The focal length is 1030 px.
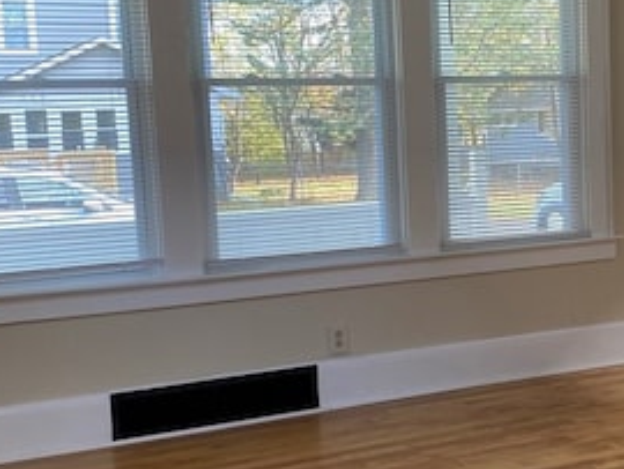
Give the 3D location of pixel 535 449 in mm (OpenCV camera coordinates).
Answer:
(826, 797, 3737)

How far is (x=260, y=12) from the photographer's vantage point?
4303mm

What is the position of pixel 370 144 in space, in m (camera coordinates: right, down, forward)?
(0.26, -0.40, 4.52)

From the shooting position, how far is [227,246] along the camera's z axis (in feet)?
14.3

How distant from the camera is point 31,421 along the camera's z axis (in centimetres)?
410

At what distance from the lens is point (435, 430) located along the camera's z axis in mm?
4058

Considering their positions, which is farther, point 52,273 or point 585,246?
point 585,246

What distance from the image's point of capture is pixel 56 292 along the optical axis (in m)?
4.09

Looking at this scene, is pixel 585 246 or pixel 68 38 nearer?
pixel 68 38

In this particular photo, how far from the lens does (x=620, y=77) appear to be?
4866 millimetres

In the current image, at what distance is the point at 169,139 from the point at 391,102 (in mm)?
985

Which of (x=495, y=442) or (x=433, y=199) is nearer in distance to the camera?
(x=495, y=442)

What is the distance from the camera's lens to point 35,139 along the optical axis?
159 inches

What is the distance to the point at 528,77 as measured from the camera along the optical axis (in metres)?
4.72

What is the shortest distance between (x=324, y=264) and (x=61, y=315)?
108 cm

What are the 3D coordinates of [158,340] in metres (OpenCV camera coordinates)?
(-0.61, 0.43, 4.26)

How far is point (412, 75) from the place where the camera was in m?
4.52

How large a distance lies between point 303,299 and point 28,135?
1272mm

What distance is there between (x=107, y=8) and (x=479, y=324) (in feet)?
6.92

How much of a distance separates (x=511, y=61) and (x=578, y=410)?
5.35ft

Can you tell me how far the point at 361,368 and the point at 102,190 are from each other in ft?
4.35
